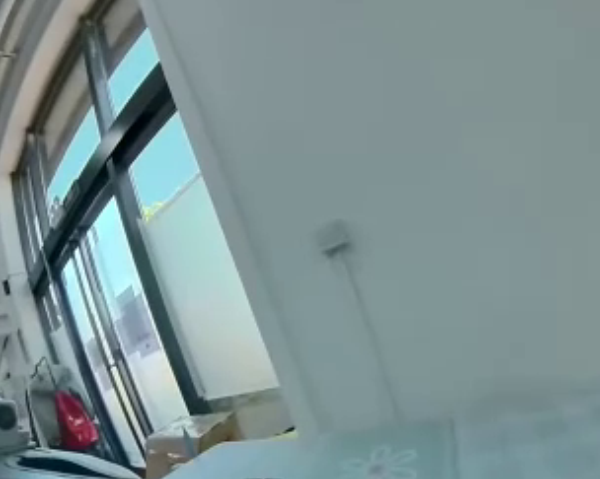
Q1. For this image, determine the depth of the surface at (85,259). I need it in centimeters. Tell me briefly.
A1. The surface at (85,259) appears at a camera distance of 220cm.

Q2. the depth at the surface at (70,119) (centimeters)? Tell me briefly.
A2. Looking through the camera, the surface at (70,119) is about 251cm away.

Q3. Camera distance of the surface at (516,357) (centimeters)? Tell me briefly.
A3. The surface at (516,357) lies at roughly 66cm from the camera.

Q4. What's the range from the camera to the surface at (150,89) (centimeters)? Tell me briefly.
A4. From the lens, the surface at (150,89) is about 171cm away.

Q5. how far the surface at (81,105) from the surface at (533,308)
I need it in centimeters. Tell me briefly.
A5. Straight-line distance, the surface at (81,105) to the surface at (533,308): 340cm.

